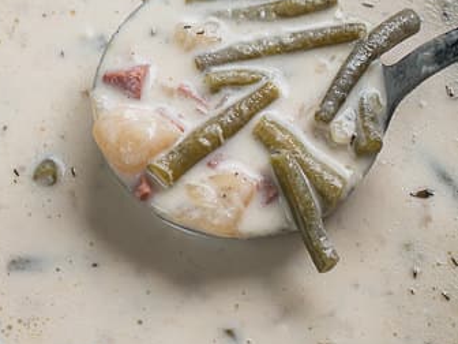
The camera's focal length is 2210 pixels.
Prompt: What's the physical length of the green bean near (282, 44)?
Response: Maybe 5.2 cm.

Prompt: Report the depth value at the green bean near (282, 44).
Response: That's 65.8 cm.

